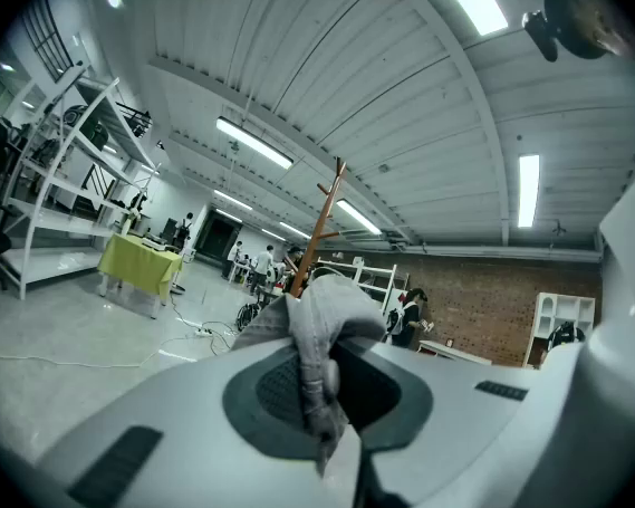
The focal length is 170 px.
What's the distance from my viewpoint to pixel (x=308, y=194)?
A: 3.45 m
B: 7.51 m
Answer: A
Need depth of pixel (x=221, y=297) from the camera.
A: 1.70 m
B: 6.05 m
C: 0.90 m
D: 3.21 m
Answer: D
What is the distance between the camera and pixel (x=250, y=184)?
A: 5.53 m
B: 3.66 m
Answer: B
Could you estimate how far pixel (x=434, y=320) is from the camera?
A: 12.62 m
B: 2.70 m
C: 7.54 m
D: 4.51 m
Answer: B
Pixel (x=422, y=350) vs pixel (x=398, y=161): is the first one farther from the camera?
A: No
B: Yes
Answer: B
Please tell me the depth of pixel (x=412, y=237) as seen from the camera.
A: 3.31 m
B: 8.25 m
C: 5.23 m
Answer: A
